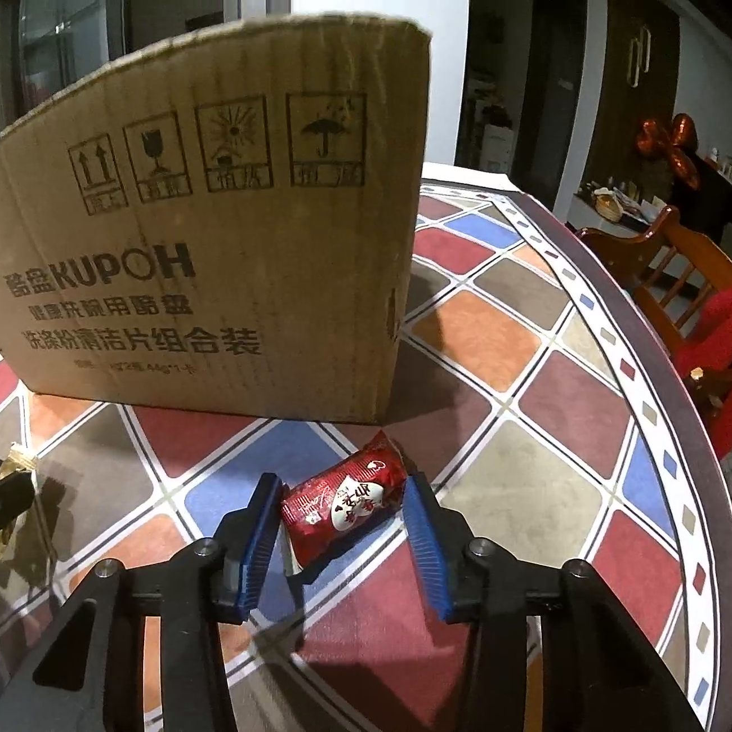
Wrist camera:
<question>teleop here, will the red snack packet fit between the pads at 3.5 cm open? Return a boolean.</question>
<answer>true</answer>
